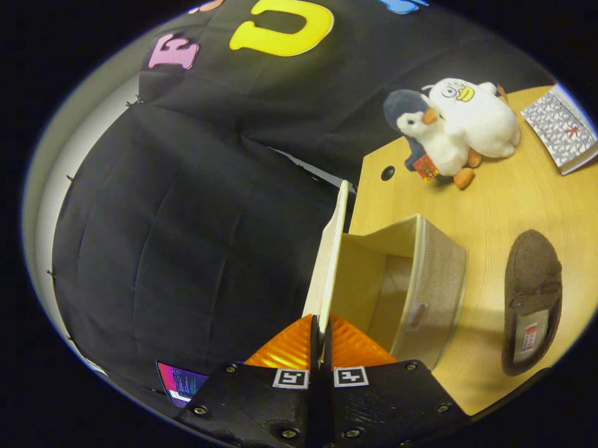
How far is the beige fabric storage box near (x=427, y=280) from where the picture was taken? 18.1 cm.
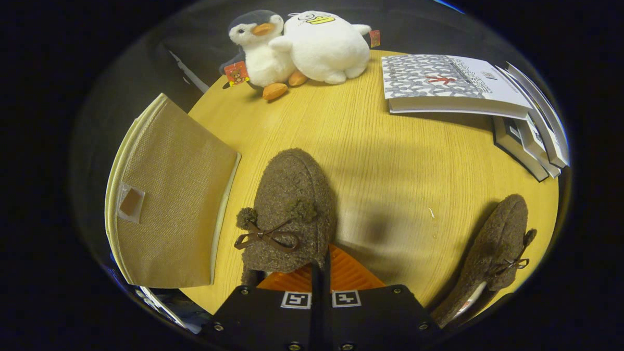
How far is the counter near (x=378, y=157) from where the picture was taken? 20.2 cm.
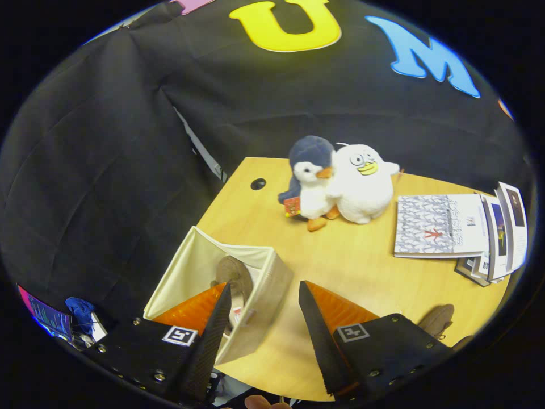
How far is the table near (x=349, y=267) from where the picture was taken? 36.6 cm.
